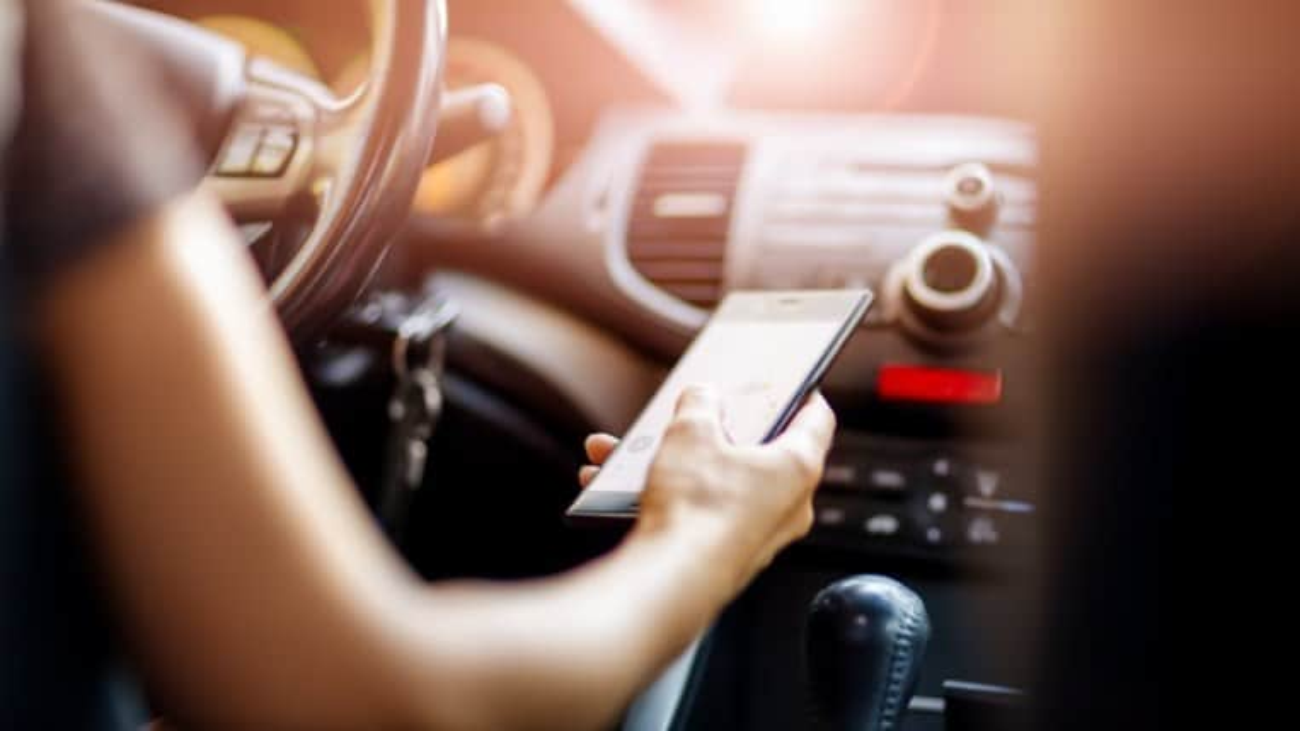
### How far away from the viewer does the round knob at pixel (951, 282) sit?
The distance from the camera to the round knob at pixel (951, 282) comes out to 1.31 meters.

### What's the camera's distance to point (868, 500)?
From where the picture was taken, point (868, 500) is about 1.32 meters away.

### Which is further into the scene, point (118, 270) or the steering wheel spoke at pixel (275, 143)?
Between point (118, 270) and the steering wheel spoke at pixel (275, 143), the more distant from the lens is the steering wheel spoke at pixel (275, 143).

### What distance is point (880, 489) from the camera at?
From the lens, point (880, 489) is about 1.32 meters away.

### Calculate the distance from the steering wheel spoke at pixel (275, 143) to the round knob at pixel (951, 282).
Going straight from the steering wheel spoke at pixel (275, 143) to the round knob at pixel (951, 282) covers 0.37 meters.

